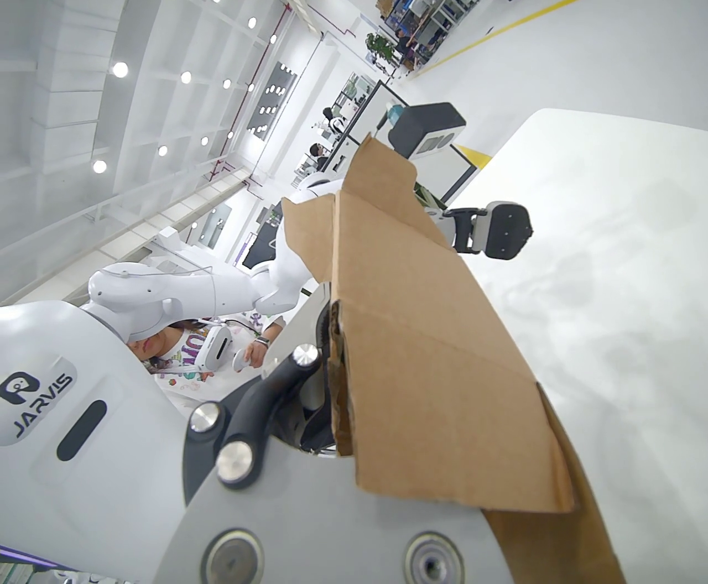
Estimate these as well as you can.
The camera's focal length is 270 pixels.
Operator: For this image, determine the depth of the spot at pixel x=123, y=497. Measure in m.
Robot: 0.28
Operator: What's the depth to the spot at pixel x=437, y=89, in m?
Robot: 2.90
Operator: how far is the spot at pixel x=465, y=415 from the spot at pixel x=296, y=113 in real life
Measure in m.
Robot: 6.42
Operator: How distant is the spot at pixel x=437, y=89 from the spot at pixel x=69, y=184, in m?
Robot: 5.26
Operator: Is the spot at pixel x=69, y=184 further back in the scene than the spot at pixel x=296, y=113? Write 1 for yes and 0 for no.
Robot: 0
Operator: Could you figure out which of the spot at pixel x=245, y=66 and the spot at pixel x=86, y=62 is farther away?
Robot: spot at pixel x=245, y=66
